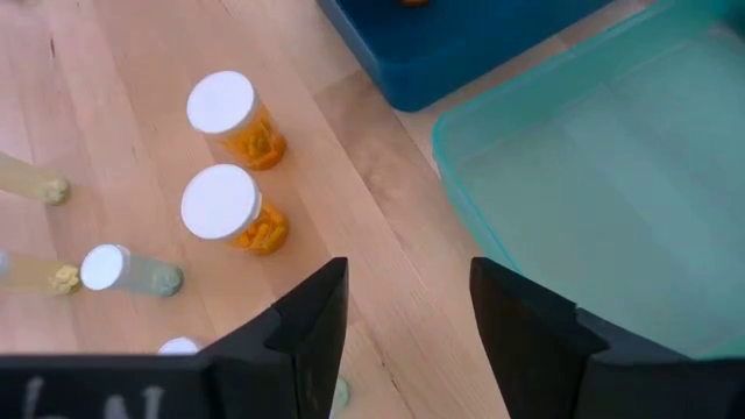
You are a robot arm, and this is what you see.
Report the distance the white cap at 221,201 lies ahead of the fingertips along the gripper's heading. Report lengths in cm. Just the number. 9.6
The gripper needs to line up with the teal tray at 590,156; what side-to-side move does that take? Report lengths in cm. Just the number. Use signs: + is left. -13.6
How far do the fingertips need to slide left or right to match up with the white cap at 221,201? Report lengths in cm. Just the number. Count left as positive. 9.2
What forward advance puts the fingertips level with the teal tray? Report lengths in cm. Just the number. 15.2
